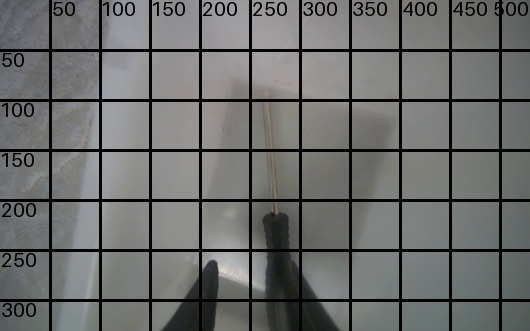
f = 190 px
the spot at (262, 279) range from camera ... 5.0 inches.
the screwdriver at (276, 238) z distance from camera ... 4.1 inches.
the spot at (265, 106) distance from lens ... 4.6 inches.
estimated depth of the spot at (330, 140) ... 4.5 inches.
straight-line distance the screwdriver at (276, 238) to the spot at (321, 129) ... 2.6 inches.
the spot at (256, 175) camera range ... 4.8 inches.
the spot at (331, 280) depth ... 4.7 inches.
